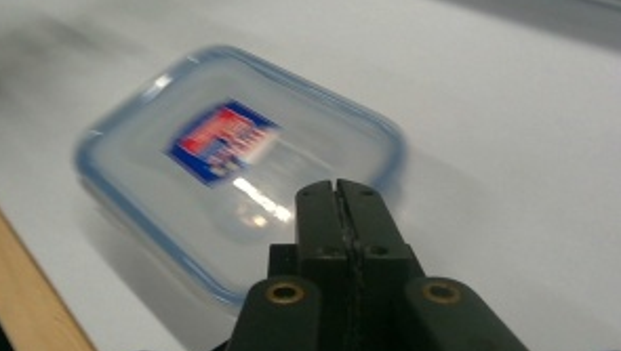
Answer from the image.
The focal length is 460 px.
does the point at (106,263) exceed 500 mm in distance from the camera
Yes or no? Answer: no
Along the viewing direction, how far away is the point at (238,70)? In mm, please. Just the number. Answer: 206
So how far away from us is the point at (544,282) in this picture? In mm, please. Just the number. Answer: 179
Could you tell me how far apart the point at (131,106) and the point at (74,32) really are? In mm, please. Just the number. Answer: 204
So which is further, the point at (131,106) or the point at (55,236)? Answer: point at (55,236)
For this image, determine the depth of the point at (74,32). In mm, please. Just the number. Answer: 355
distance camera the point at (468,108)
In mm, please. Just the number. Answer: 242
